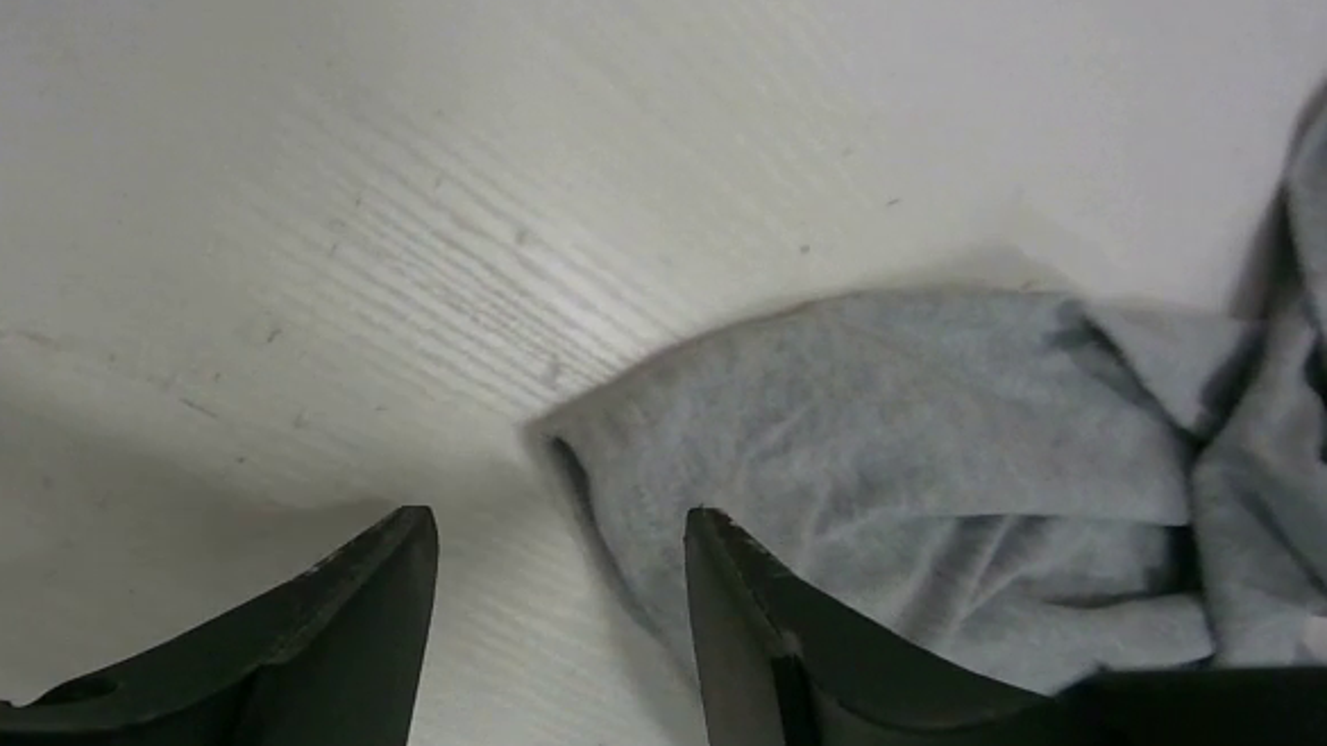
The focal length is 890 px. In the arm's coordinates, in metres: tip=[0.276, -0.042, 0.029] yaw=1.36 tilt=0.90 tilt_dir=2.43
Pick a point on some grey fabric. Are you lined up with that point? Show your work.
Grey fabric: at (1058, 486)
Going straight down, the gripper lands at: (499, 504)
Gap right in the image ≈ 0.153 m
Gap up in the image ≈ -0.009 m (as if seen from straight overhead; perspective puts the point's pixel above the landing spot)
Image right, in the arm's axes = (cos(yaw), sin(yaw)) = (cos(1.36), sin(1.36)) = (0.209, 0.978)
Image up, in the arm's axes = (-sin(yaw), cos(yaw)) = (-0.978, 0.209)
Move = gap right × image right + gap up × image up = 0.153 × (0.209, 0.978) + (-0.009) × (-0.978, 0.209) = (0.041, 0.148) m
Goal = tip + move = (0.276, -0.042) + (0.041, 0.148) = (0.317, 0.106) m
Length of the move = √(0.041² + 0.148²) = 0.154 m
Lined up (within 0.02 m)? 0.154 ≥ 0.02, so no
